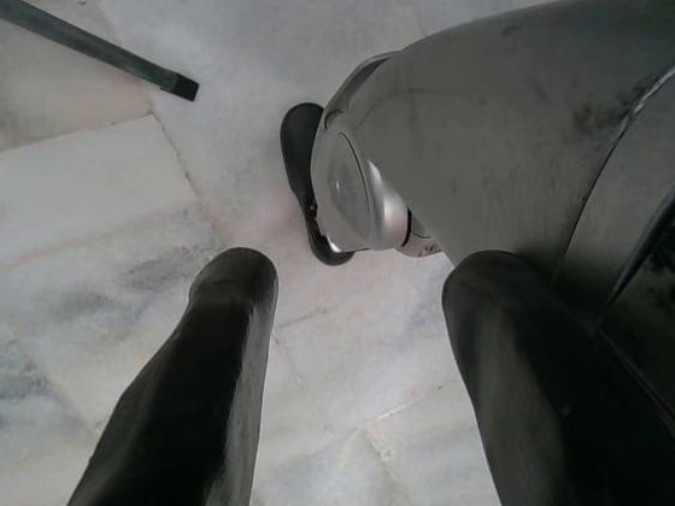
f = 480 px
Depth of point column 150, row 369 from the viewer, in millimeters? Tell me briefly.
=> The range from the camera to point column 150, row 369 is 66 mm.
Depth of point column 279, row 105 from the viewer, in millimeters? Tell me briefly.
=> The range from the camera to point column 279, row 105 is 531 mm.
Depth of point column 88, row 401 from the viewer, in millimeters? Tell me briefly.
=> The range from the camera to point column 88, row 401 is 581 mm.
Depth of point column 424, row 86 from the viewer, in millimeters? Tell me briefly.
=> The range from the camera to point column 424, row 86 is 144 mm.
